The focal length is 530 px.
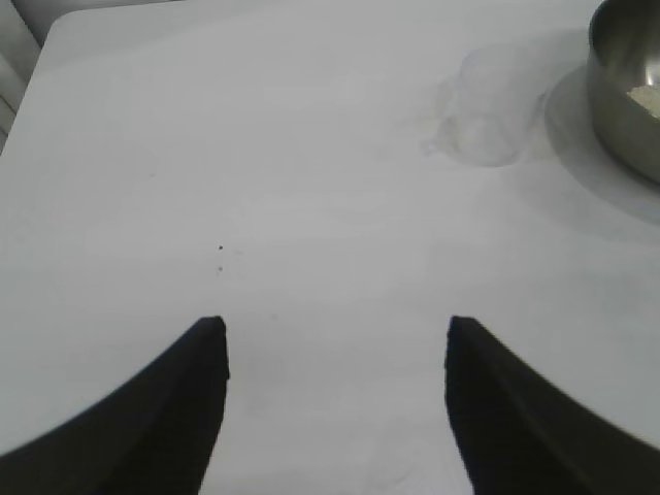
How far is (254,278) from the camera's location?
0.395 m

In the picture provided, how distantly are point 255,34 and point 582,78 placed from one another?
1.086 ft

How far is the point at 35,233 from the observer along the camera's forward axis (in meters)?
0.426

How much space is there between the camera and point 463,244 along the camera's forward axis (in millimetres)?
407

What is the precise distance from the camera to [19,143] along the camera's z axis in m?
0.486

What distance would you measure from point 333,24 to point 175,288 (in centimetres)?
34.1

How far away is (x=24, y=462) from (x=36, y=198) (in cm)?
43.9

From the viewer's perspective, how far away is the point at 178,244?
1.358 feet

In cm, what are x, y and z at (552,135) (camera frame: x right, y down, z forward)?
(19.0, -8.6, 47.1)

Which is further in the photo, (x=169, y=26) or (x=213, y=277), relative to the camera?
(x=169, y=26)

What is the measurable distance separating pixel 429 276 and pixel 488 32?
0.307 meters

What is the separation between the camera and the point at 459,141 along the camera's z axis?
46.9cm

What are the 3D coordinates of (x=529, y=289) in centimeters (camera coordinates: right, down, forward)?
(13.8, 4.0, 38.4)

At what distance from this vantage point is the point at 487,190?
17.21 inches

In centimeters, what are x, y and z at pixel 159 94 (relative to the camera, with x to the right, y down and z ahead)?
(-17.1, -13.5, 51.6)

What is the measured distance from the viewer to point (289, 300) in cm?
38.3

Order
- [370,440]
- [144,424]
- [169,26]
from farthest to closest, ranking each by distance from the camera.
[169,26], [370,440], [144,424]

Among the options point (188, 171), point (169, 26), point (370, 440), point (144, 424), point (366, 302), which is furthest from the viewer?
point (169, 26)

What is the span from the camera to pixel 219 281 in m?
0.395

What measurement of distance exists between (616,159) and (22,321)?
1.580ft

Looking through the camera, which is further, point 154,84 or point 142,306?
point 154,84

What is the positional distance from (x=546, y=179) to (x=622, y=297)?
11.4 centimetres

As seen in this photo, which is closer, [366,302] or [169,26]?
[366,302]
